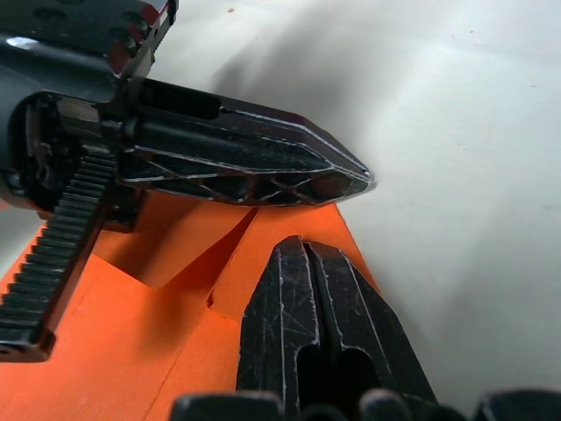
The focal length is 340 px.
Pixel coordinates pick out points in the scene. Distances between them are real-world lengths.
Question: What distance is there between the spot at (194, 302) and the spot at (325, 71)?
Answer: 10.8 centimeters

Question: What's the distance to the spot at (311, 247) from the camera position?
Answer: 9.3 centimeters

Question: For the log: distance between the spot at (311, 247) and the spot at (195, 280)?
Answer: 4.1 centimeters

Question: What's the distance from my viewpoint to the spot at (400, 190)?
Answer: 11.0 centimeters

